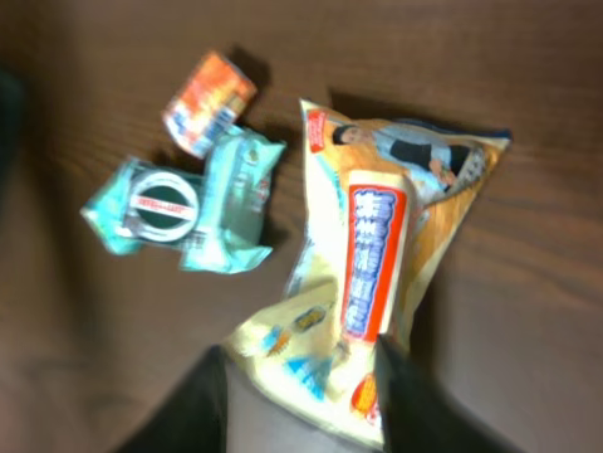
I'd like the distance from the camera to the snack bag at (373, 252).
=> ~21.9 centimeters
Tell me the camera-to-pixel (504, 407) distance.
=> ~24.8 centimeters
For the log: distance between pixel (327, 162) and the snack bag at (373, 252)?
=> ~7.4 centimeters
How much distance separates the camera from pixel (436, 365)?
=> ~26.5 centimeters
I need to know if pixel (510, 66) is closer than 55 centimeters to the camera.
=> yes
